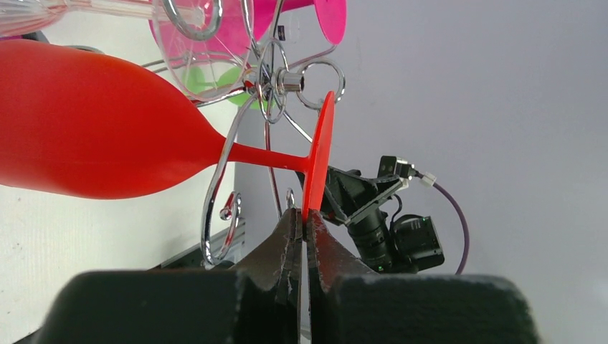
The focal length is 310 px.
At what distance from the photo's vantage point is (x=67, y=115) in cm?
13.1

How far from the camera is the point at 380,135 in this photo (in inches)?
31.96

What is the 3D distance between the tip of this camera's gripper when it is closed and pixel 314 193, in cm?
1.0

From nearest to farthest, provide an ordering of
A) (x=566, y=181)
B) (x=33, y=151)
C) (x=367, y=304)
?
(x=367, y=304) → (x=33, y=151) → (x=566, y=181)

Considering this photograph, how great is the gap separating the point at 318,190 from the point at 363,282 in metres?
0.126

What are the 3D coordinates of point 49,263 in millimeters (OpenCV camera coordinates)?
(-333, 113, 393)

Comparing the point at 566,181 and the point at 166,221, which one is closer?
the point at 166,221

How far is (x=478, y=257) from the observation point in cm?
79.4

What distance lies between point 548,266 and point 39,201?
39.88 inches

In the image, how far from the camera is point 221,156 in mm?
150

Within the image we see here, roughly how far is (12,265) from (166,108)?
1.215 ft

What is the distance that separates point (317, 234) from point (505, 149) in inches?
31.28

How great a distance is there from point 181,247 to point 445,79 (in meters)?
0.719

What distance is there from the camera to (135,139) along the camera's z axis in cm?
13.8

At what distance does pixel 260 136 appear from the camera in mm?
858

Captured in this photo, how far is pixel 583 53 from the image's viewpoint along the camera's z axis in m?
0.665

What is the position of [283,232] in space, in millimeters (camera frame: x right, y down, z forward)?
(-8, 19, 105)

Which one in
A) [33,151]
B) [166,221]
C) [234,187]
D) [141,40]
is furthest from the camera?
[234,187]

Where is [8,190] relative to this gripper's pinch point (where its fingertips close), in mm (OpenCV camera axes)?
(-334, 0, 193)

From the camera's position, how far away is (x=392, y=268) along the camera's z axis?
46.4cm

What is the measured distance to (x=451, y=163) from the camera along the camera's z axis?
777 millimetres

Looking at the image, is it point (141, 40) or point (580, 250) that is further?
point (580, 250)

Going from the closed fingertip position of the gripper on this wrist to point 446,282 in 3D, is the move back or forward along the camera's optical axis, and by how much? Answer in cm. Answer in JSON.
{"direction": "back", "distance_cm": 11.7}

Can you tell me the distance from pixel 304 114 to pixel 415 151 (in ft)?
1.015

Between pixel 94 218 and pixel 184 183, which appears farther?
pixel 184 183

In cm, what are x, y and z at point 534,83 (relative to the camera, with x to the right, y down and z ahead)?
(51.5, -20.9, 70.0)

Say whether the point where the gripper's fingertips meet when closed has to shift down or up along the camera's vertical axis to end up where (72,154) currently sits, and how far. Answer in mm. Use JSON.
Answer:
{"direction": "up", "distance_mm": 27}
